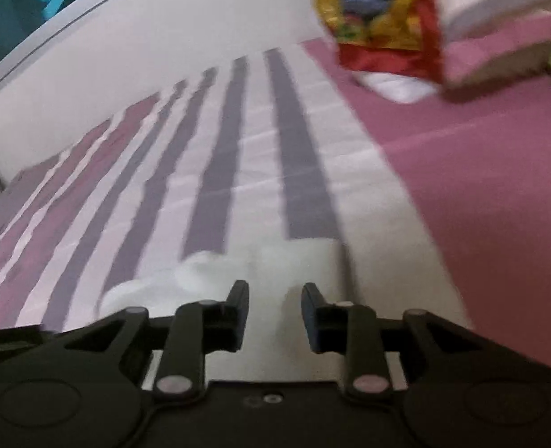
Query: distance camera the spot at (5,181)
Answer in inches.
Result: Approximately 44.9 in.
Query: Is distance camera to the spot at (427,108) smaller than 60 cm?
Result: Yes.
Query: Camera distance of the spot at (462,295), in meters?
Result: Approximately 0.190 m.
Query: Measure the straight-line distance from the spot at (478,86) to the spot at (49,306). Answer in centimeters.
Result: Approximately 63.7 cm.
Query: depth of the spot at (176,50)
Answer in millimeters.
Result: Approximately 955 mm.
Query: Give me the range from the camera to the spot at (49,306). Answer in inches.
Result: Approximately 12.9 in.
